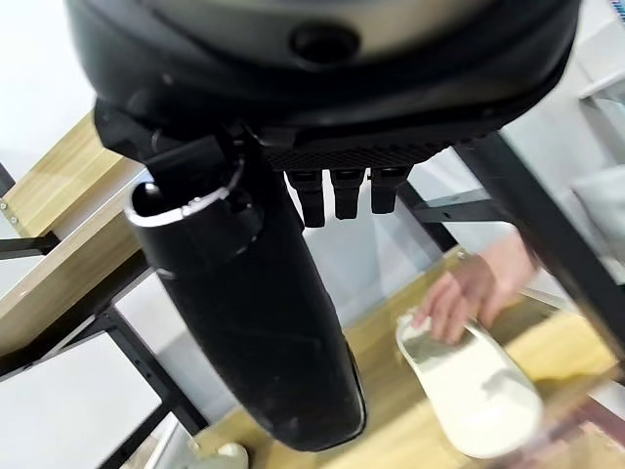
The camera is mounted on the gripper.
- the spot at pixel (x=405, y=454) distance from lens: 0.300 metres
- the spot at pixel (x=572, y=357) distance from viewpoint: 0.265 metres
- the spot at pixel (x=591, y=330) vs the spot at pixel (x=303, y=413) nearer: the spot at pixel (x=303, y=413)
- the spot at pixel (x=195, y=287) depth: 0.062 metres
